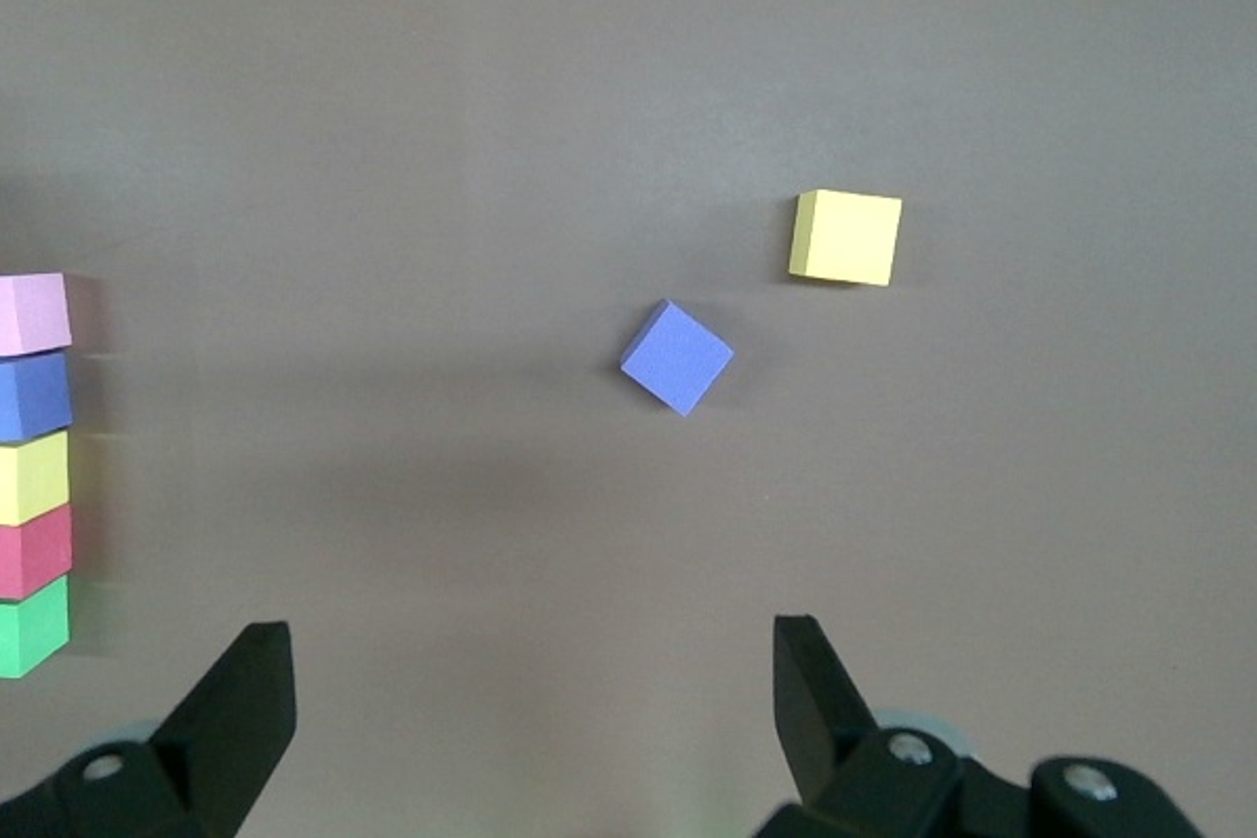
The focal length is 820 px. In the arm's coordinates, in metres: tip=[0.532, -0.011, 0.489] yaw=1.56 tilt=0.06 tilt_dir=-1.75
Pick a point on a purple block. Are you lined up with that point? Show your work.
Purple block: at (674, 358)
Where the gripper would land: (604, 345)
Error right in the image ≈ 0.052 m
Error up in the image ≈ -0.003 m
Image right, in the arm's axes = (cos(yaw), sin(yaw)) = (cos(1.56), sin(1.56)) = (0.011, 1.000)
Image up, in the arm's axes = (-sin(yaw), cos(yaw)) = (-1.000, 0.011)
Move = error right × image right + error up × image up = 0.052 × (0.011, 1.000) + (-0.003) × (-1.000, 0.011) = (0.004, 0.052) m
Target = tip + move = (0.532, -0.011) + (0.004, 0.052) = (0.536, 0.041) m
Length of the move = √(0.004² + 0.052²) = 0.052 m
Lined up (within 0.02 m)? 0.052 ≥ 0.02, so no
